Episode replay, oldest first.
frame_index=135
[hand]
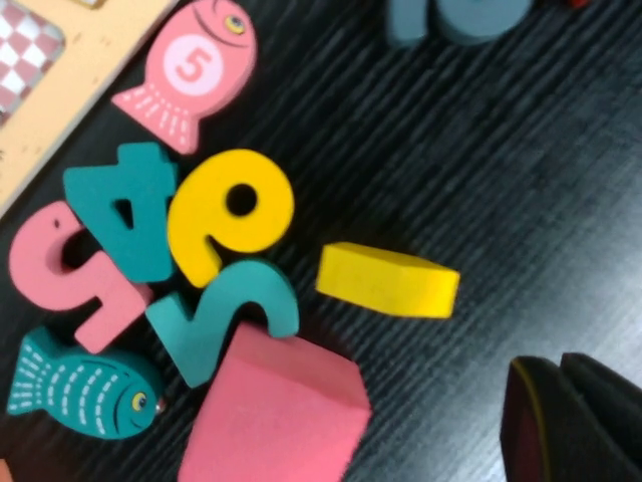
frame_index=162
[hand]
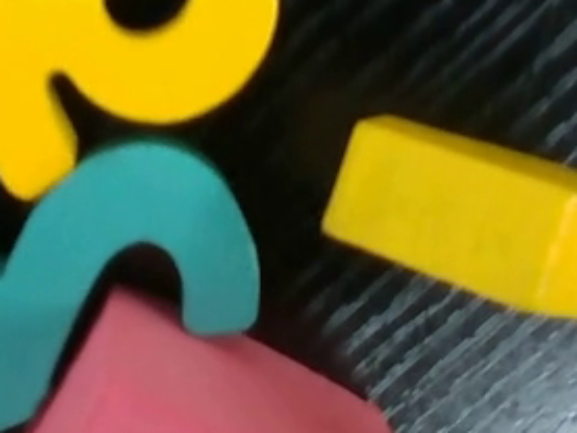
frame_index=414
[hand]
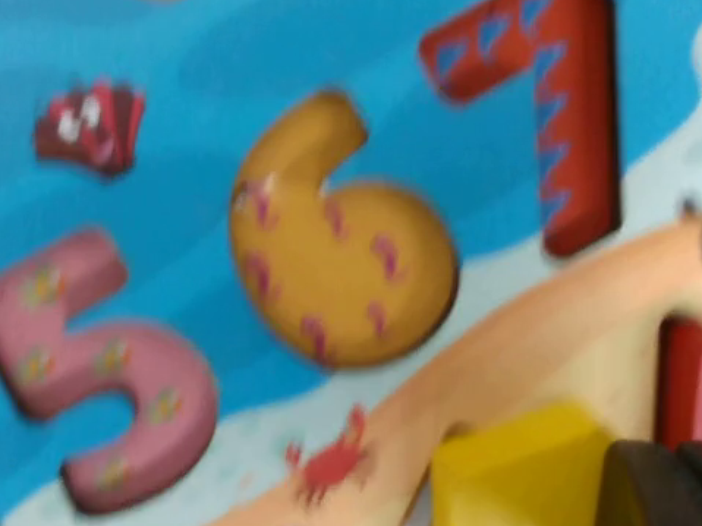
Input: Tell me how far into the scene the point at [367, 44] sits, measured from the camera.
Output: 12.5 centimeters.
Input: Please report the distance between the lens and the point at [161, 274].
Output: 12.5 centimeters.
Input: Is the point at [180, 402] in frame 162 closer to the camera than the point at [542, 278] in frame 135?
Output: Yes.
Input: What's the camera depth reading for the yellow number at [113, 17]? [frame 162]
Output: 14.0 centimeters.
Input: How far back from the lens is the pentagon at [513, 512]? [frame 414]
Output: 12.2 centimeters.
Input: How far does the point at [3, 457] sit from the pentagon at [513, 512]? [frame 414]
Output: 7.2 centimeters.
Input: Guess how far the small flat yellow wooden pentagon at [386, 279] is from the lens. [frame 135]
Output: 14.7 centimeters.
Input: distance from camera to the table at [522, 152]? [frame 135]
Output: 17.2 centimeters.
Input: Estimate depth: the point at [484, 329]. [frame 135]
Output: 17.6 centimeters.
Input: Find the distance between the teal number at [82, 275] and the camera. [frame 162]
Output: 13.7 centimeters.
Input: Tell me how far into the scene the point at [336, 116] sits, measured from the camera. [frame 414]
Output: 12.5 centimeters.
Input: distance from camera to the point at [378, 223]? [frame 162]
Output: 12.9 centimeters.
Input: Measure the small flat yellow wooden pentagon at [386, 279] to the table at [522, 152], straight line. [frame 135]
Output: 5.8 centimeters.
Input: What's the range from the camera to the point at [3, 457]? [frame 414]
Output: 12.5 centimeters.
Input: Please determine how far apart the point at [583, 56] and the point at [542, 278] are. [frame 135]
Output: 6.2 centimeters.
